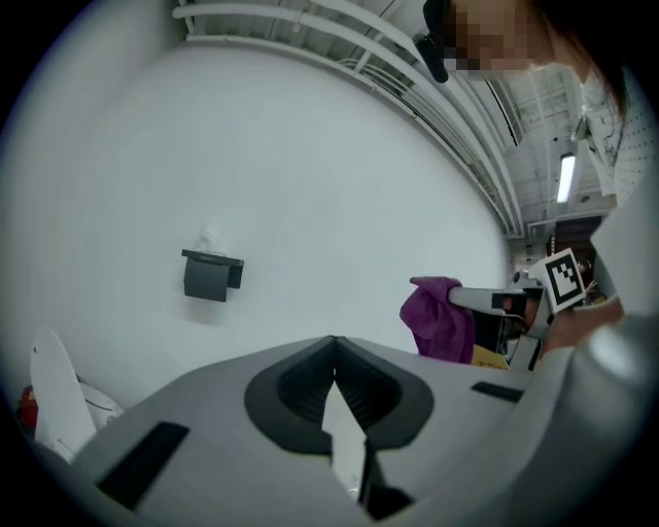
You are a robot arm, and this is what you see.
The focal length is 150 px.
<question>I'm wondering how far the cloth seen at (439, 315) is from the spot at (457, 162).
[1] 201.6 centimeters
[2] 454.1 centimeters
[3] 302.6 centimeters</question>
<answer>1</answer>
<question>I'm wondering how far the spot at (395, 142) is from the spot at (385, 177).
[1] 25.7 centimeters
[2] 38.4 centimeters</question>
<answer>2</answer>
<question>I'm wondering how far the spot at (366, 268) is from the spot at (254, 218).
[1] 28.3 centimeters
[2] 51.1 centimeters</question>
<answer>2</answer>
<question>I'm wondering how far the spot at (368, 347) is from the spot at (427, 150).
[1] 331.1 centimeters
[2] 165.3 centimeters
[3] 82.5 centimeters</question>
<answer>2</answer>
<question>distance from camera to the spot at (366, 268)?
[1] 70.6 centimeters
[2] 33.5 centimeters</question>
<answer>1</answer>
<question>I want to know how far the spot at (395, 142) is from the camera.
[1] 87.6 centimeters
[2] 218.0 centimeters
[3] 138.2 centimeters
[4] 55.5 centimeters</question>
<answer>1</answer>
